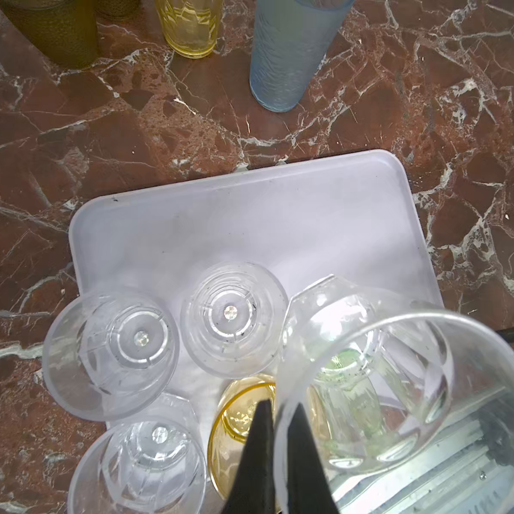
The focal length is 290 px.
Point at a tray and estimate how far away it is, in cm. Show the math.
Position in the image: (315, 218)
Edge pixels: (71, 248), (421, 227)
Span in pixels = √((421 − 71)² + (248 − 227)²) = 351 px
Physical span ≈ 38.9 cm
Depth = focal length × physical span ÷ span in pixels = 290 × 38.9 ÷ 351 = 32.1 cm
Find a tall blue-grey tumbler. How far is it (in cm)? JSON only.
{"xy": [295, 25], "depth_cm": 23.4}
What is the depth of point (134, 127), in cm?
31.0
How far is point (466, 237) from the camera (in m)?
0.403
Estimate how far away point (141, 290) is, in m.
0.287
